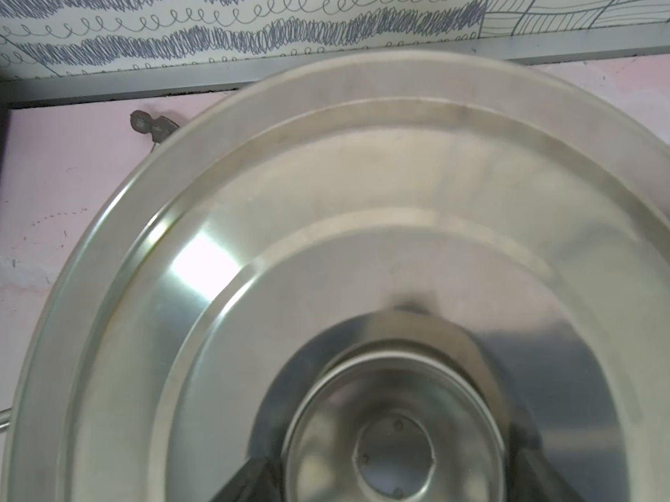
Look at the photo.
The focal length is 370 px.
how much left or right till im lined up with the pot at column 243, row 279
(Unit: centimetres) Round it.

My estimate is 5 centimetres to the left.

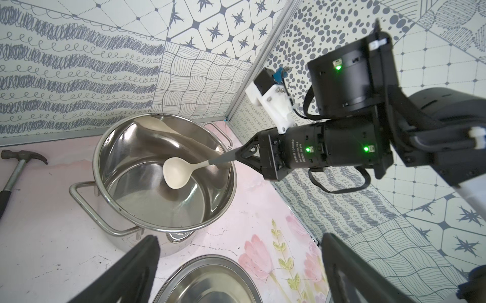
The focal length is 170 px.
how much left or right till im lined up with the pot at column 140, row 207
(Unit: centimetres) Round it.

My estimate is 24 centimetres to the left.

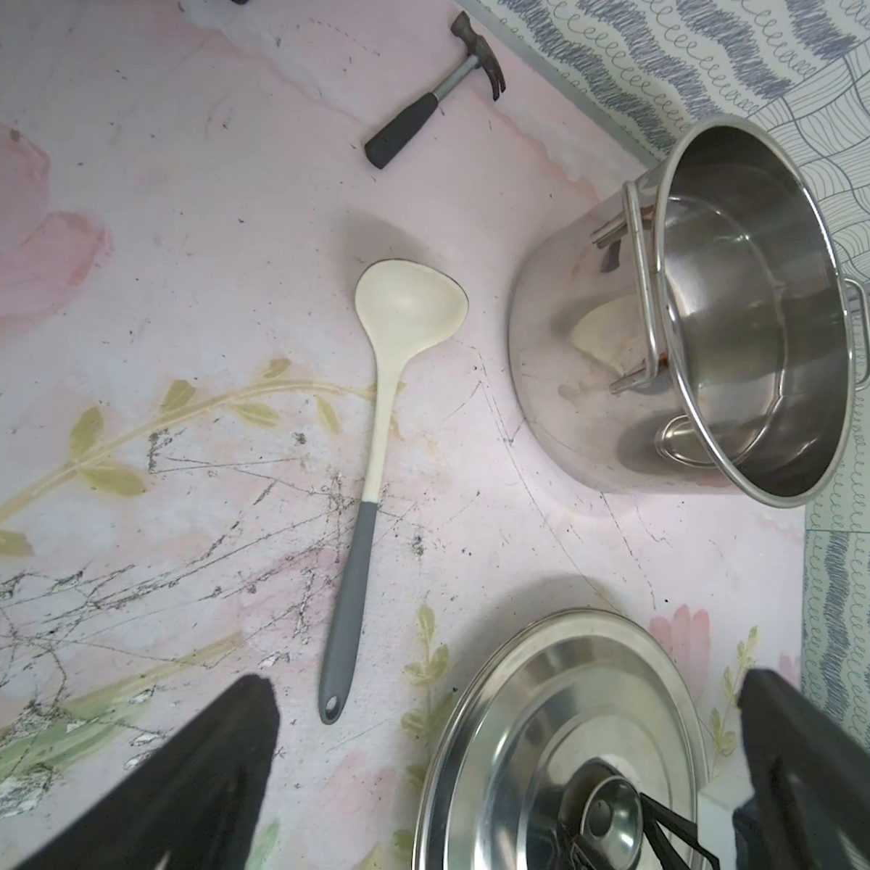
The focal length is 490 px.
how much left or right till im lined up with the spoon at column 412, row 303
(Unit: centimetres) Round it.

My estimate is 7 centimetres to the left.

